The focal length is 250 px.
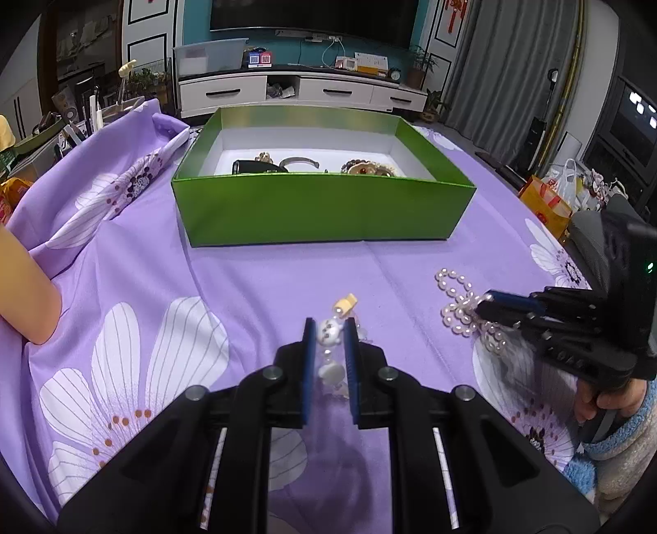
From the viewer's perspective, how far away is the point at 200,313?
0.157m

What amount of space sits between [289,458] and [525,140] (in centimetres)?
233.1

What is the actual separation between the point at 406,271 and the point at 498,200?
0.987 ft

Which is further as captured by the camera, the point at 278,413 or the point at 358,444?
the point at 358,444

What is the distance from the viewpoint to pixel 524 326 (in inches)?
5.47

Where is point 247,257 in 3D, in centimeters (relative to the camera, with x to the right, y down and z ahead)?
(-7.0, -0.3, 21.0)

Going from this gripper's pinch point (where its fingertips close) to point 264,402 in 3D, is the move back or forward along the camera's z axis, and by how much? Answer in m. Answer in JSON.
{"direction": "back", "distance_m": 0.065}

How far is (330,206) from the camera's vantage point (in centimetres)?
20.2

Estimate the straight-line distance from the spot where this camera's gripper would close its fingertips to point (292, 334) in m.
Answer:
0.052

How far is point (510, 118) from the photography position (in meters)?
1.604

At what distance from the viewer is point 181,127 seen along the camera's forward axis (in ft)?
0.989

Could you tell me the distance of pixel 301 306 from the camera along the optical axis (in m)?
0.188

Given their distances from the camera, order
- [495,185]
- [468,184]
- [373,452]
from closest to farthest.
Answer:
1. [373,452]
2. [468,184]
3. [495,185]

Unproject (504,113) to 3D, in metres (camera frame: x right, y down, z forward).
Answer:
(1.656, -1.389, 1.645)

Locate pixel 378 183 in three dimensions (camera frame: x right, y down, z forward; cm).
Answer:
(3.9, -6.1, 19.1)

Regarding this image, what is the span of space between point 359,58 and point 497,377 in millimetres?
2320

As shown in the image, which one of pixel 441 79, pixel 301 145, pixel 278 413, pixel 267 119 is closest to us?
pixel 278 413

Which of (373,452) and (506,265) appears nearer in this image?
(373,452)

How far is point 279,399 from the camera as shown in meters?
0.069

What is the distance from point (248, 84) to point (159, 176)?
4.945 feet

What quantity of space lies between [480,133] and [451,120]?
412mm

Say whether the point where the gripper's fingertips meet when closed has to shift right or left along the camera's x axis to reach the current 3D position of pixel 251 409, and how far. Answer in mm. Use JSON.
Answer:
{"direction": "left", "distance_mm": 21}

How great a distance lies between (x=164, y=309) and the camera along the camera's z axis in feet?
0.500

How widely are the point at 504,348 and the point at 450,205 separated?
0.149 metres

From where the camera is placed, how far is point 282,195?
7.29 inches

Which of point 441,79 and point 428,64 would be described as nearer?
point 428,64

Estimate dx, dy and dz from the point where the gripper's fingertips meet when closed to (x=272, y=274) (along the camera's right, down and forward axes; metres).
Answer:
(-0.046, -0.023, 0.072)
